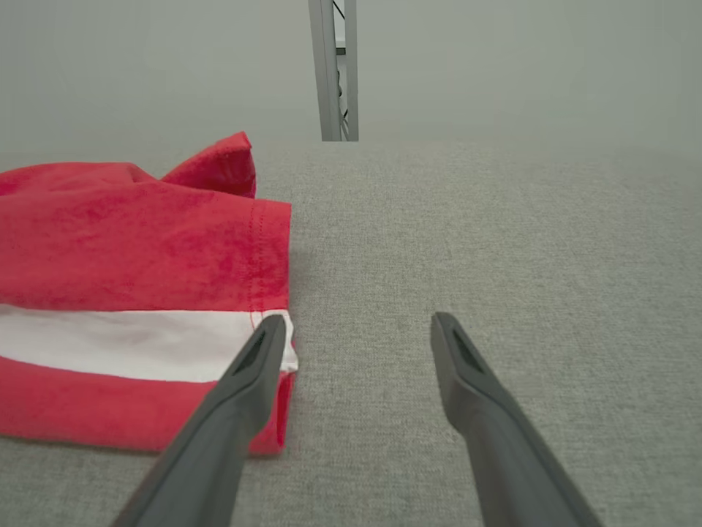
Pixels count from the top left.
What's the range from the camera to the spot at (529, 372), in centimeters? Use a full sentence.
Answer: Relative to the camera, the spot at (529, 372) sits at a depth of 14.5 centimeters.
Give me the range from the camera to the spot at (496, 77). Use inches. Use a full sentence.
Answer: In this image, the depth of the spot at (496, 77) is roughly 22.9 inches.
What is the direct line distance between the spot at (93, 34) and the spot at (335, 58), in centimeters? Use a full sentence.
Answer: The direct distance between the spot at (93, 34) and the spot at (335, 58) works out to 38.1 centimeters.
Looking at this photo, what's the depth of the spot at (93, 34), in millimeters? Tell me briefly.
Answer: The depth of the spot at (93, 34) is 581 millimeters.
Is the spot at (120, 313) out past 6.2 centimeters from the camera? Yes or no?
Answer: yes
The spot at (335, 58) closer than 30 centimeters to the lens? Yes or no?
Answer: no
